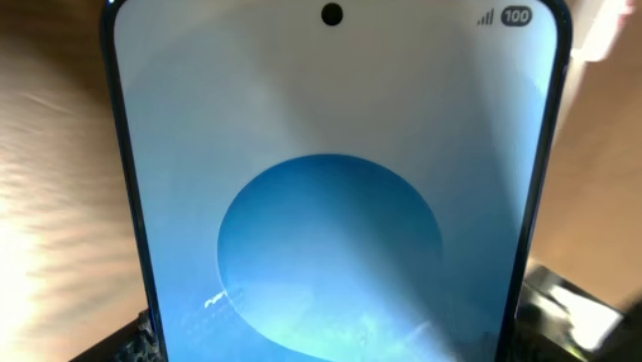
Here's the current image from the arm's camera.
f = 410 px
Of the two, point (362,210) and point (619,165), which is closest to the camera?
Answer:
Point (362,210)
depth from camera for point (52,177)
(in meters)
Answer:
~0.137 m
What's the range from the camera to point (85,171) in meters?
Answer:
~0.143 m
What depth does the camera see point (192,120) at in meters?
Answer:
~0.073 m
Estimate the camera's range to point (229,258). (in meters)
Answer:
~0.081 m
